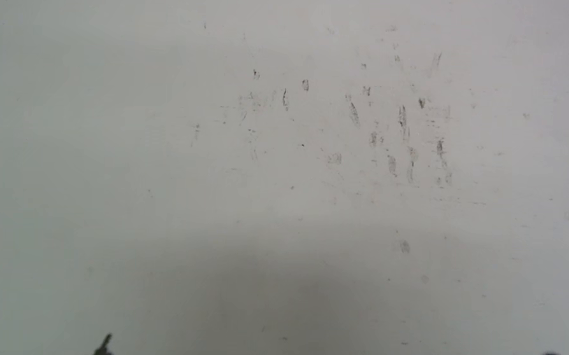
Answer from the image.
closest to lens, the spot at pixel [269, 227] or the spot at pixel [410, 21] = the spot at pixel [269, 227]
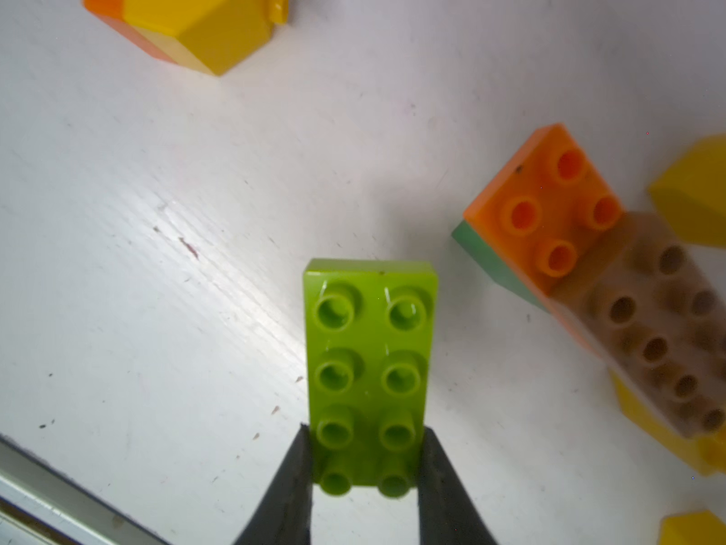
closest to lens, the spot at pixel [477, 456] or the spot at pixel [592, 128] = the spot at pixel [592, 128]
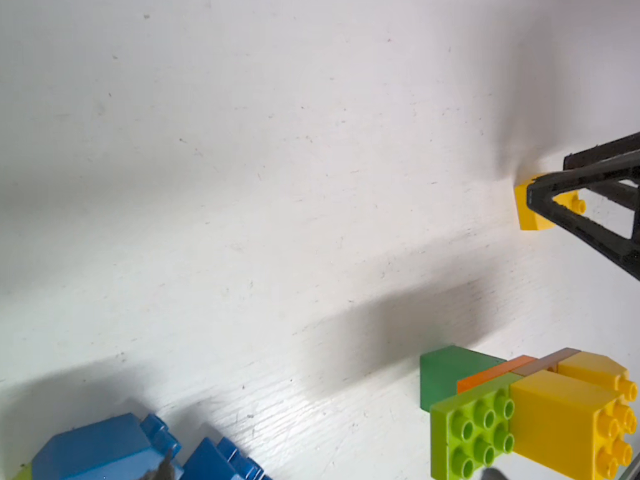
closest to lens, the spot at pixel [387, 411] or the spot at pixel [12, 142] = the spot at pixel [12, 142]
